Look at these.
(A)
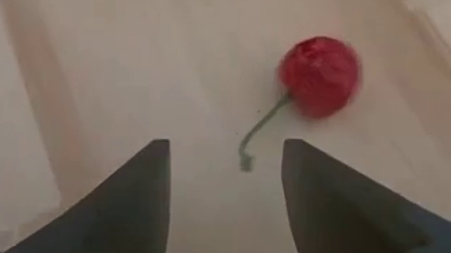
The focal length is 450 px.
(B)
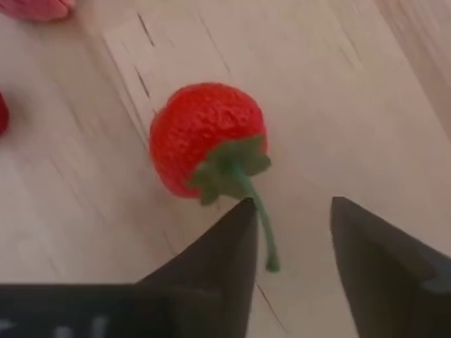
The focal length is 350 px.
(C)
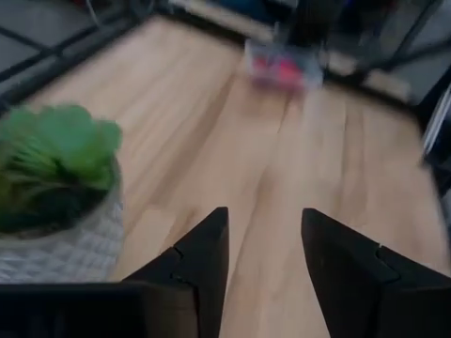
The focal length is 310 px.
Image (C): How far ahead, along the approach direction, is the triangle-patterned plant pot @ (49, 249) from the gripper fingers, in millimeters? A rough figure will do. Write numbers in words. ninety-six millimetres
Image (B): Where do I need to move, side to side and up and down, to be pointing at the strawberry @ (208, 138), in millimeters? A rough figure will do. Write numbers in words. twenty-seven millimetres to the left, then twenty-three millimetres up
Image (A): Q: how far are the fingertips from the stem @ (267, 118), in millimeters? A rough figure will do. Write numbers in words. forty-six millimetres
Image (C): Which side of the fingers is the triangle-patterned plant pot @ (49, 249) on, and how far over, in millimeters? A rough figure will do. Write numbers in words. one hundred fifty-three millimetres to the left
